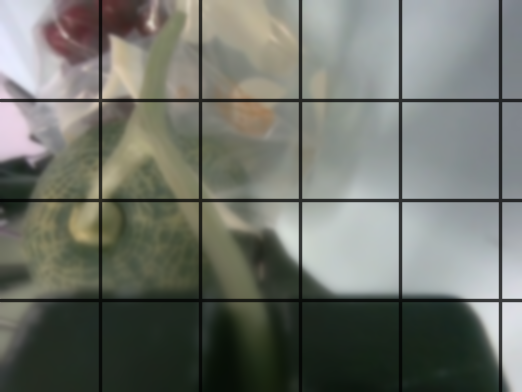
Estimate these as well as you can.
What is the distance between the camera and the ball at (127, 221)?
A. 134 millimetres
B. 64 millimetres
A
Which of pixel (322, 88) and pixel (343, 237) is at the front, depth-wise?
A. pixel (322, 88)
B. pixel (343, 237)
A
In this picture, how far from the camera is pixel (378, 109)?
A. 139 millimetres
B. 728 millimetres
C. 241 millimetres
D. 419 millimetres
A
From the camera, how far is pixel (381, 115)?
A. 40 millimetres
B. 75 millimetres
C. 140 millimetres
C
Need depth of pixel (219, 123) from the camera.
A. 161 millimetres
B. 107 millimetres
A
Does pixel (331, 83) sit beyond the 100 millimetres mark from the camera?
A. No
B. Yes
B
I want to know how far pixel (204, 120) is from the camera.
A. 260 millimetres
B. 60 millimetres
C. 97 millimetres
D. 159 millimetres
D
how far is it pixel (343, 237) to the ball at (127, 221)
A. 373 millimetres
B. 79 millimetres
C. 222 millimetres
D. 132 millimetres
D
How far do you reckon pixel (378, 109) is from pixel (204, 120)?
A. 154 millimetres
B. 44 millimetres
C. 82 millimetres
C
